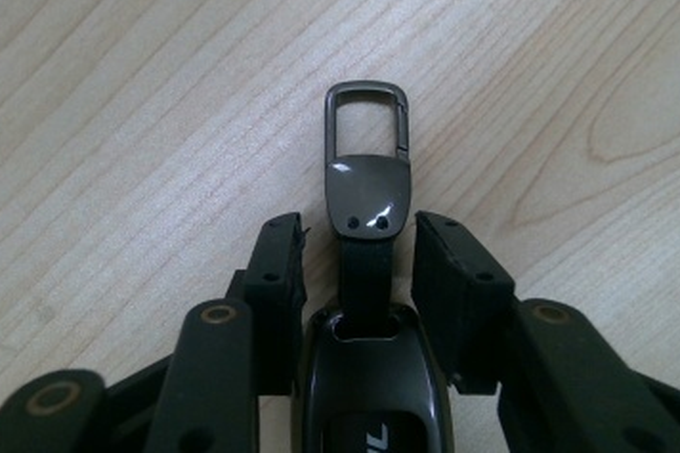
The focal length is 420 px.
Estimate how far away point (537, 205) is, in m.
0.12
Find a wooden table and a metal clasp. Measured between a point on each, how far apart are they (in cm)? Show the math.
Wooden table: at (83, 138), depth ≈ 11.5 cm
Metal clasp: at (367, 109), depth ≈ 11.3 cm
Offset in the image plane ≈ 8.0 cm
Depth offset = 11.5 - 11.3 = 0.2 cm
Distance = sqrt(offset in the image plane^2 + depth offset^2) = sqrt(8.0^2 + 0.2^2) = 8.0 cm
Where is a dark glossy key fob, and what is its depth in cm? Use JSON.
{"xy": [373, 387], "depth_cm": 8.3}
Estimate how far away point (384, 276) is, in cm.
8.7
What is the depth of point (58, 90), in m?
0.11
